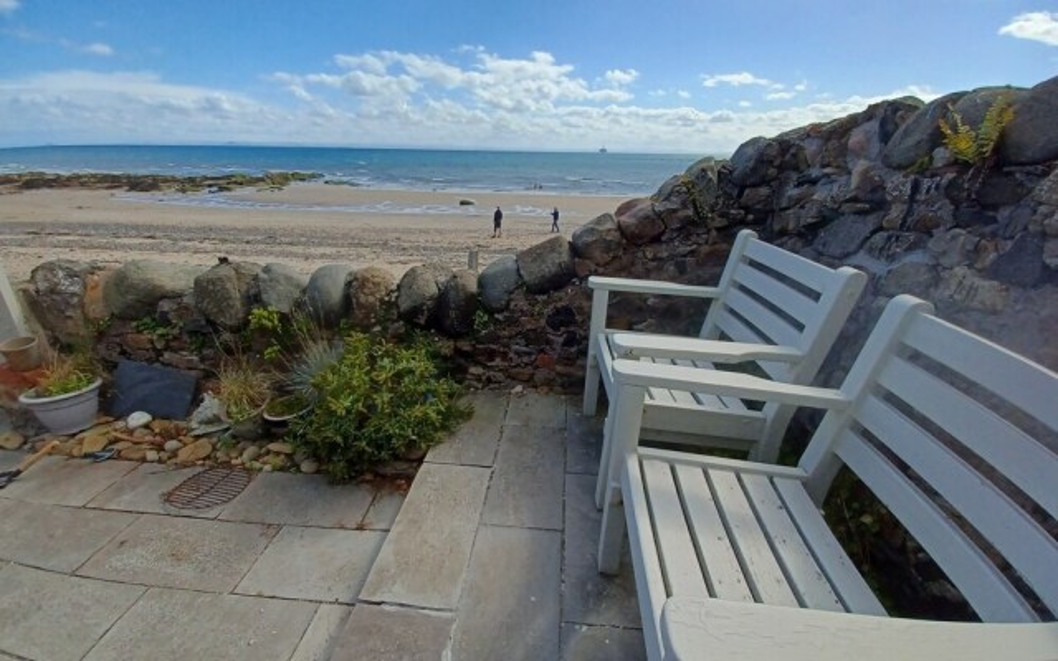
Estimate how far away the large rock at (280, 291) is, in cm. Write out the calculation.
Edge pixels: (283, 263), (283, 313)
Physical span ≈ 29.7 cm
Span in the image = 313 - 263 = 50 px
Focal length ≈ 500 px
Depth = focal length · physical span / span in the image = 500 · 29.7 / 50 = 297.0 cm
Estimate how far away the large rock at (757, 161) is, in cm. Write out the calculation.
Edge pixels: (754, 137), (754, 185)
Physical span ≈ 26.0 cm
Span in the image = 185 - 137 = 48 px
Depth = focal length · physical span / span in the image = 500 · 26.0 / 48 = 270.8 cm
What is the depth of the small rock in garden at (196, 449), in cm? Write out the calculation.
Edge pixels: (176, 460), (212, 444)
Physical span ≈ 21.3 cm
Span in the image = √((212 - 176)² + (460 - 444)²) = 39 px
Depth = focal length · physical span / span in the image = 500 · 21.3 / 39 = 273.1 cm
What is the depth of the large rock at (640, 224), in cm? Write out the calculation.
Edge pixels: (626, 202), (647, 243)
Physical span ≈ 26.7 cm
Span in the image = √((647 - 626)² + (243 - 202)²) = 46 px
Depth = focal length · physical span / span in the image = 500 · 26.7 / 46 = 290.2 cm
